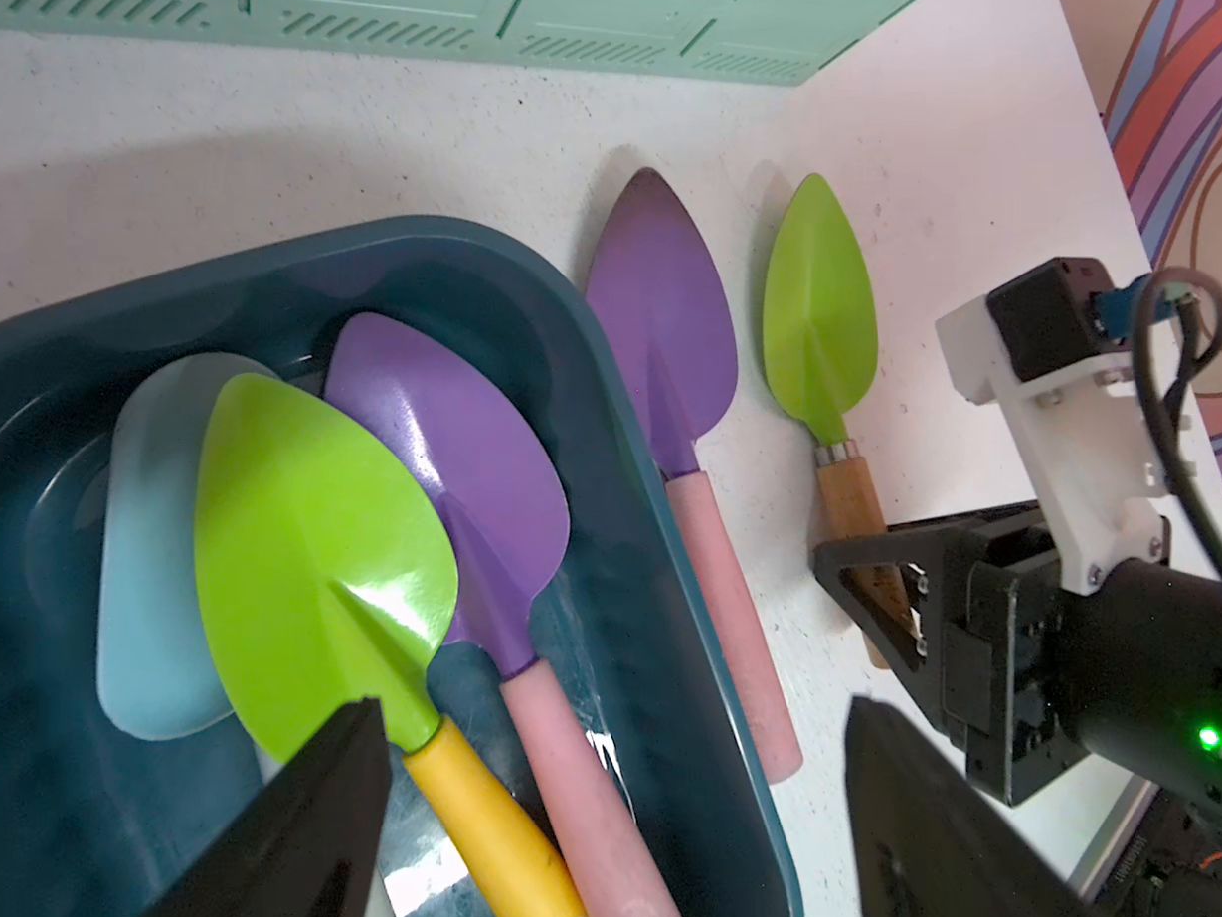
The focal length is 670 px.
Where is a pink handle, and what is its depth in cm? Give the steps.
Location: (611, 864)
Edge pixels: (559, 843), (627, 811)
Size in pixels = sqrt((627 - 559)^2 + (843 - 811)^2) = 75 px
Actual size ≈ 2.3 cm
Distance from the camera = focal length * actual size / size in pixels = 670 * 2.3 / 75 = 20.5 cm
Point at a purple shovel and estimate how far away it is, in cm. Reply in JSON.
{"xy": [405, 388], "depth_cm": 21.0}
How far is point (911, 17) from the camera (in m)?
0.38
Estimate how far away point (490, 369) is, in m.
0.23
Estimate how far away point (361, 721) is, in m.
0.09
